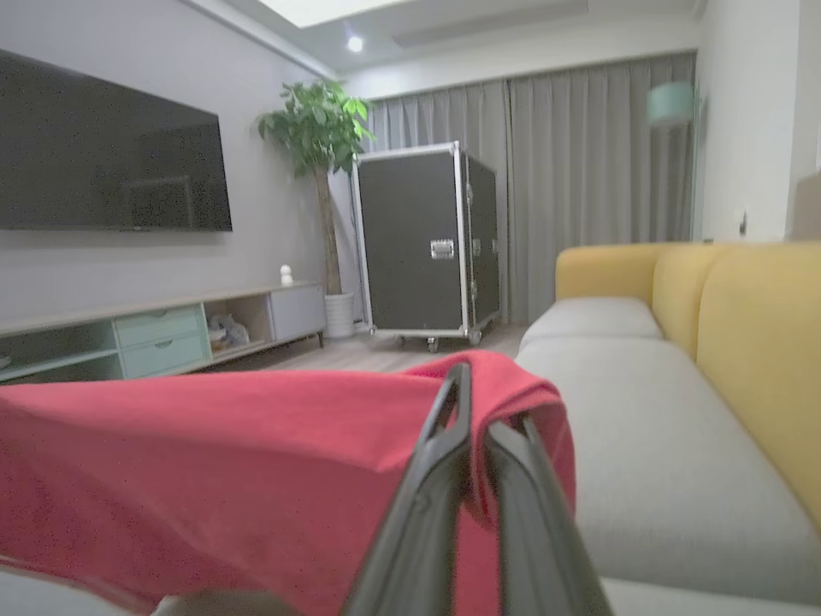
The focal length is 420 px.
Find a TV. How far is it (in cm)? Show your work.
Position in the image: (93, 145)
Opposite edges: (90, 230), (93, 76)
Size in pixels = sqrt((93 - 90)^2 + (230 - 76)^2) = 154 px
Physical size ≈ 71.7 cm
Depth = focal length * physical size / size in pixels = 420 * 71.7 / 154 = 195.5 cm
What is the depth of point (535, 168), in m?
3.45
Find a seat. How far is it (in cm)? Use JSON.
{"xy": [663, 462], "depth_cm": 64.0}
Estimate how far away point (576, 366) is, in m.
1.13
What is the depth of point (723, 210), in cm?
228.6
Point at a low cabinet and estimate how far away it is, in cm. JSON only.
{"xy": [139, 339], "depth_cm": 186.6}
